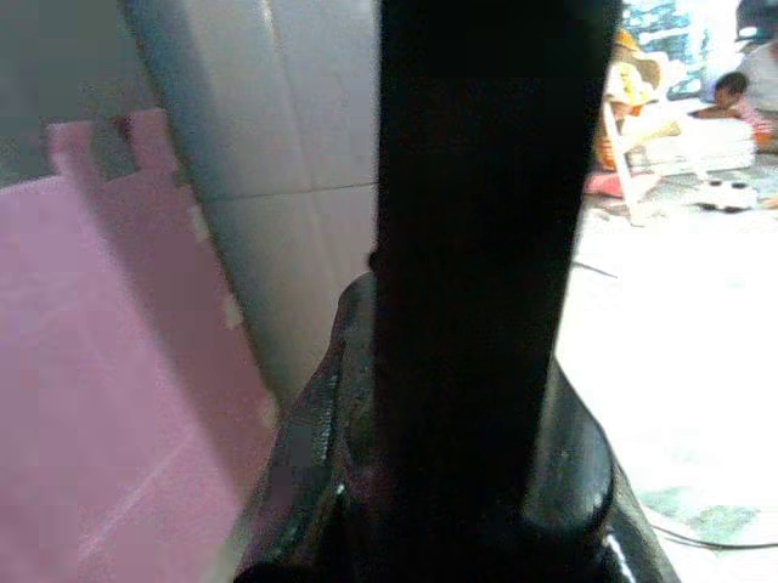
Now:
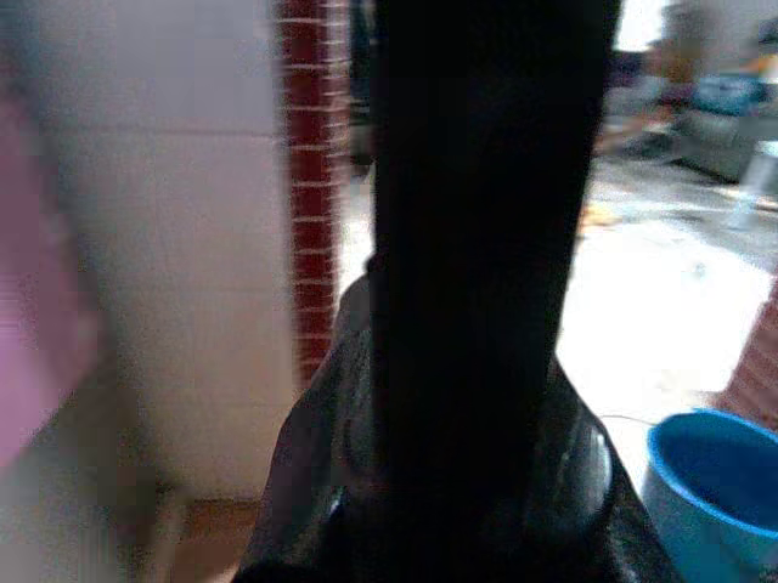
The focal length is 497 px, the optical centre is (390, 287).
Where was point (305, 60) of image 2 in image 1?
hidden
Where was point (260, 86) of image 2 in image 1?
hidden
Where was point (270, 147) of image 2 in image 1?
hidden
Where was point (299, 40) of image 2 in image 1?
hidden
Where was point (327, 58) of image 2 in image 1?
hidden
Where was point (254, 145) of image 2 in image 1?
hidden
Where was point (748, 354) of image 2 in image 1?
out of view
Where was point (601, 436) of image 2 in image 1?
on the gripper
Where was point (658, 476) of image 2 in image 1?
out of view
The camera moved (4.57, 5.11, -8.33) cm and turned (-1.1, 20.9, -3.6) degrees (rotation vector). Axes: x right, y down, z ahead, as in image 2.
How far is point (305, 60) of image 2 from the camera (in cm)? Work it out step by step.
Match in image 1: hidden, so can't triangulate
Estimated depth ~ 56.0 cm
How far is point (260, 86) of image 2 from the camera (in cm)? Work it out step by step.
Match in image 1: hidden, so can't triangulate
Estimated depth ~ 57.6 cm
